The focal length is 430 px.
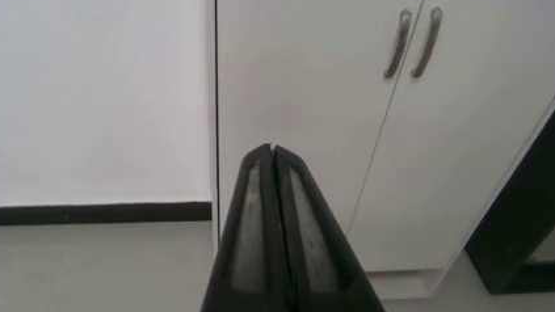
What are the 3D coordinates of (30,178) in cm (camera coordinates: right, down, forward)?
(-62.2, 5.7, 102.9)

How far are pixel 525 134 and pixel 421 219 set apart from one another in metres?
0.238

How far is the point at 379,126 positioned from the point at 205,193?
58.2cm

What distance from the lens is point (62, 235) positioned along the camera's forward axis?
43.79 inches

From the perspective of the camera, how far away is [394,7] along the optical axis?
1.796 ft

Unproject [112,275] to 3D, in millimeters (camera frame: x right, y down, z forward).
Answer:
(-420, 304, 1046)

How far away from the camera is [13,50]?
810 millimetres

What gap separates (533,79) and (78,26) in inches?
30.48

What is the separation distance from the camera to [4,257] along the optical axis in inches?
41.38

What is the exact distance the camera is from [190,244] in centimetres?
113.0

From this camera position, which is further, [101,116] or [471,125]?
[101,116]

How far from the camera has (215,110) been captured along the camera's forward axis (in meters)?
0.592

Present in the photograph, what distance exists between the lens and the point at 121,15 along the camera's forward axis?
0.796 m

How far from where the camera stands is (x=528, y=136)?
742 millimetres

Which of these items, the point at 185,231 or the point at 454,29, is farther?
the point at 185,231

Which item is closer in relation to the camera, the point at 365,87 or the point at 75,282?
the point at 365,87

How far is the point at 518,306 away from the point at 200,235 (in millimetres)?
831
